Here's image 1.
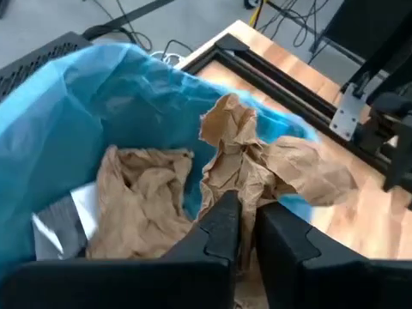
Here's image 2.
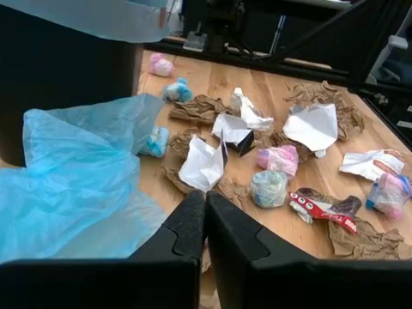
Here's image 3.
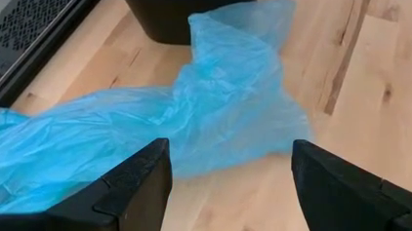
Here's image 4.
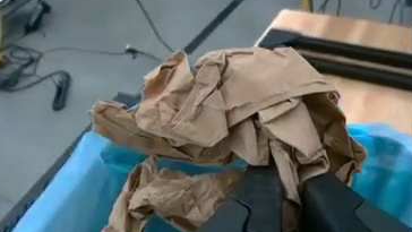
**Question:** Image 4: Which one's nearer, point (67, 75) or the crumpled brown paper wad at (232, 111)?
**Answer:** Between point (67, 75) and the crumpled brown paper wad at (232, 111), the one closer to the camera is the crumpled brown paper wad at (232, 111).

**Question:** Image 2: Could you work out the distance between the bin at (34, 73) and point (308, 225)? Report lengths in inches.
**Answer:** Going straight from the bin at (34, 73) to point (308, 225) covers 12.1 in.

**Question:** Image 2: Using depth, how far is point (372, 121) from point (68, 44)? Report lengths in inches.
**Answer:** Taking depth into account, point (372, 121) and point (68, 44) are 22.9 in apart.

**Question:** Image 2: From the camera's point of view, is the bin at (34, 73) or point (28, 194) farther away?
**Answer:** Between point (28, 194) and the bin at (34, 73), the one lying at greater depth is the bin at (34, 73).

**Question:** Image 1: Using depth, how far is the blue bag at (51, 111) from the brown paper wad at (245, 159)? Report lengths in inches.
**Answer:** As the crow flies, the blue bag at (51, 111) to the brown paper wad at (245, 159) is 6.2 in.

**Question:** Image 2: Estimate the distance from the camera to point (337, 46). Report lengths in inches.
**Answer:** The distance between the camera and point (337, 46) comes out to 28.8 in.

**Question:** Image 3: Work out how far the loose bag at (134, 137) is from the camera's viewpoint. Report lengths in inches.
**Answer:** The z-distance from the camera to the loose bag at (134, 137) is 9.9 in.

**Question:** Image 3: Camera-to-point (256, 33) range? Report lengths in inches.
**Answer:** Point (256, 33) lies at roughly 12.8 in from the camera.

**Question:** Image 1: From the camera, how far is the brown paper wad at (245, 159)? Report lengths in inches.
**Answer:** By my estimate, the brown paper wad at (245, 159) is 4.1 in from the camera.

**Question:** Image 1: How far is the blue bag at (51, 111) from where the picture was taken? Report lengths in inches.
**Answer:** The camera is separated from the blue bag at (51, 111) by 7.9 in.

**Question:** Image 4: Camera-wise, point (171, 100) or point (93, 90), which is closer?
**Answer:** In the comparison between point (171, 100) and point (93, 90), the closer to the camera is point (171, 100).

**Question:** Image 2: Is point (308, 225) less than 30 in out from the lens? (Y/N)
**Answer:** Y.

